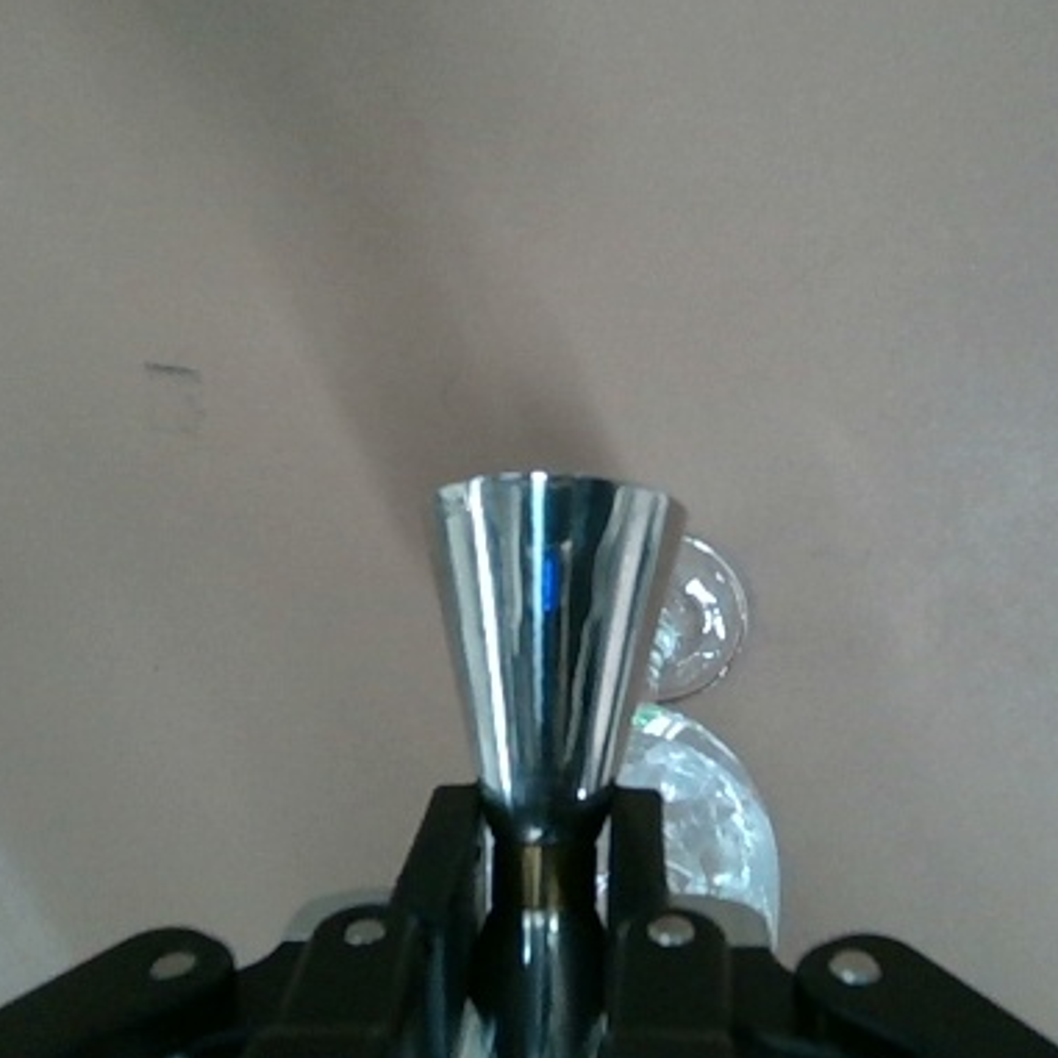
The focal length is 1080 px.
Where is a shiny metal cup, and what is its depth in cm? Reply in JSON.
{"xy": [556, 559], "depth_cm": 14.2}
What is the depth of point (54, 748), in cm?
43.4
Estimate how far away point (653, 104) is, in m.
0.334
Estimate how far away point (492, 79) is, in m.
0.336
